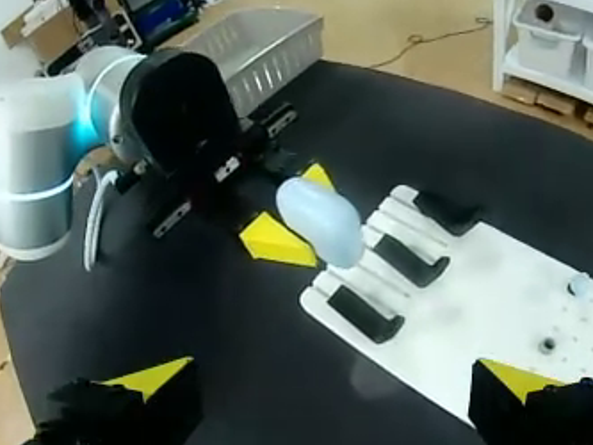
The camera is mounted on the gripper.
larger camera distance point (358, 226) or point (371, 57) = Point (371, 57).
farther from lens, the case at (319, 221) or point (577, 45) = Point (577, 45).
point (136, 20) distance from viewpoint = 304 cm.
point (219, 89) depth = 24 cm.
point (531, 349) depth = 23 cm.
